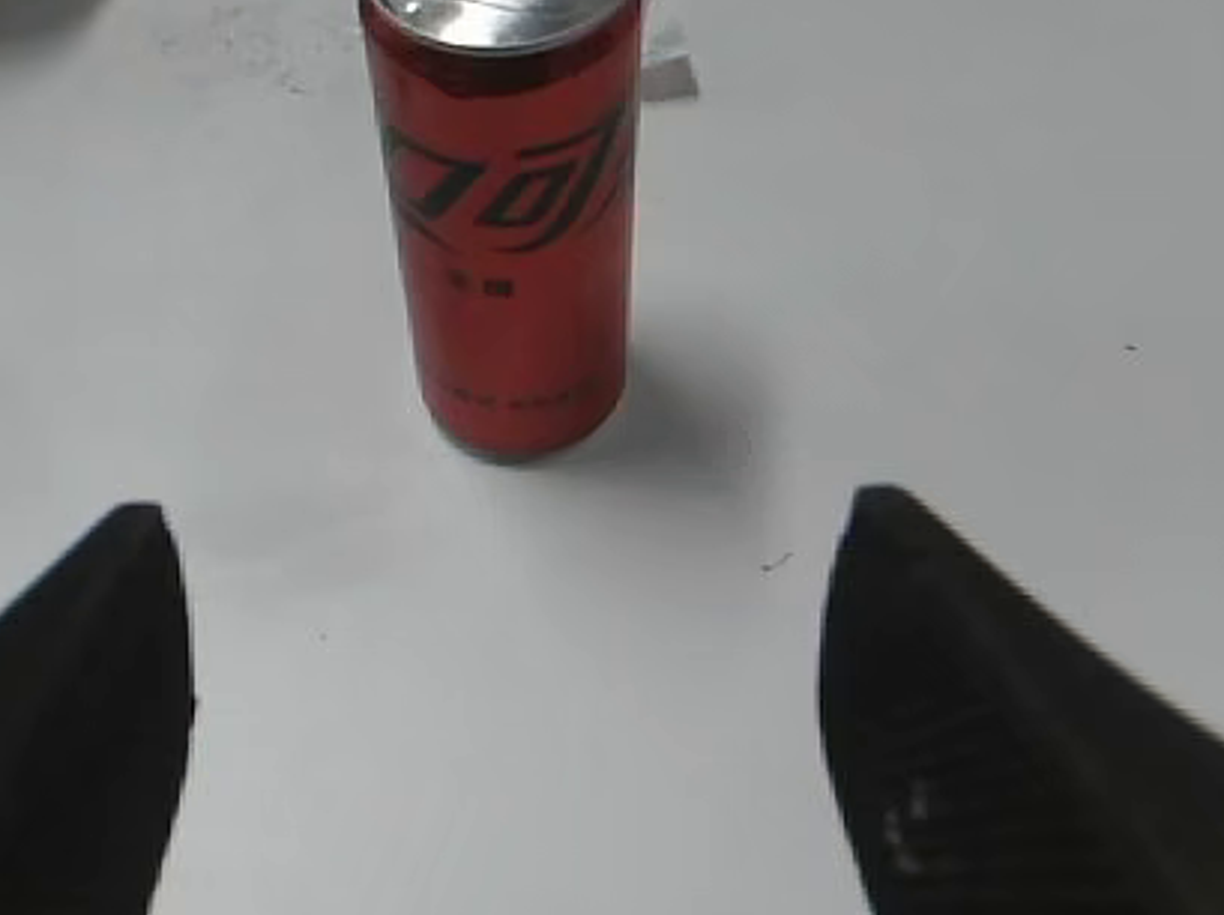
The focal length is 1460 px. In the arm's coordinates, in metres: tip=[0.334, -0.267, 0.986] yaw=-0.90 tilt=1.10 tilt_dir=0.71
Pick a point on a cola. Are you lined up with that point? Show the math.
Cola: at (498, 165)
Where the gripper would land if lowered straight down: below the picture
Gap right in the picture ≈ -0.008 m
Gap up in the picture ≈ 0.146 m
Picture right, in the arm's axes = (cos(yaw), sin(yaw)) = (cos(-0.90), sin(-0.90)) = (0.622, -0.783)
Picture up, in the arm's axes = (-sin(yaw), cos(yaw)) = (0.783, 0.622)
Move = gap right × picture right + gap up × picture up = -0.008 × (0.622, -0.783) + 0.146 × (0.783, 0.622) = (0.109, 0.097) m
Target = tip + move = (0.334, -0.267) + (0.109, 0.097) = (0.443, -0.170) m
Length of the move = √(0.109² + 0.097²) = 0.146 m
Lined up (within 0.02 m)? 0.146 ≥ 0.02, so no
